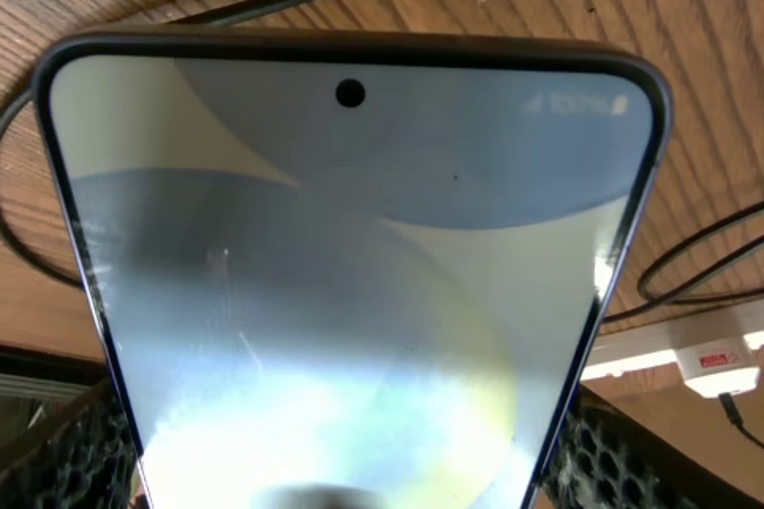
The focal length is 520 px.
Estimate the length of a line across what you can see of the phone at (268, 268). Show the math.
Real size ≈ 7.4 cm
Endpoints: (79, 264), (614, 278)
Size in the image = √((614 − 79)² + (278 − 264)²) = 535 px
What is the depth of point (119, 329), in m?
0.077
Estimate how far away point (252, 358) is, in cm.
7.9
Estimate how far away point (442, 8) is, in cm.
14.0
